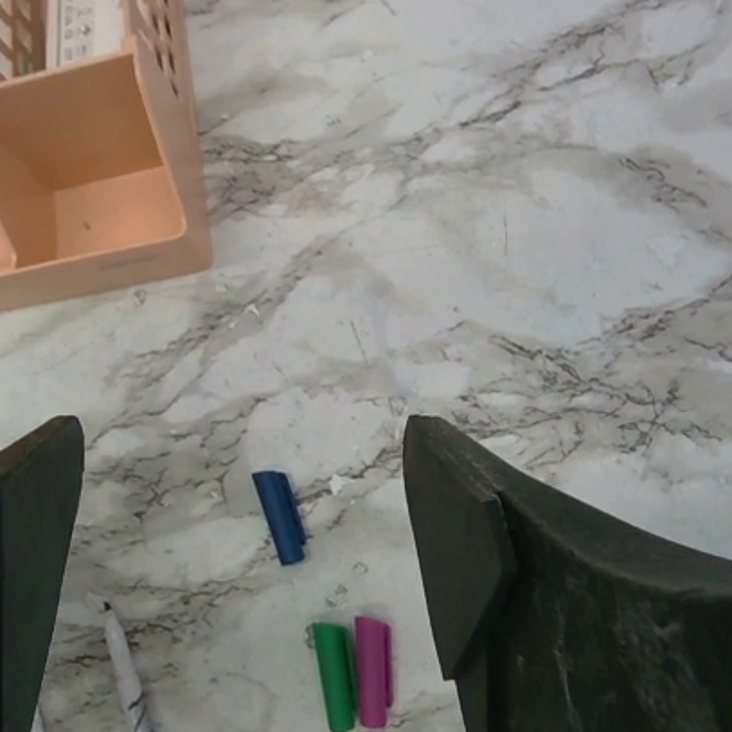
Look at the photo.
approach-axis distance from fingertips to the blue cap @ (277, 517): 5.5 centimeters
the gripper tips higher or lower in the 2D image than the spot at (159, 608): higher
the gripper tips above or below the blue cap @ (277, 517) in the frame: above
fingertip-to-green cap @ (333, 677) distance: 18.1 centimeters
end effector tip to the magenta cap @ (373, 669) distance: 18.2 centimeters
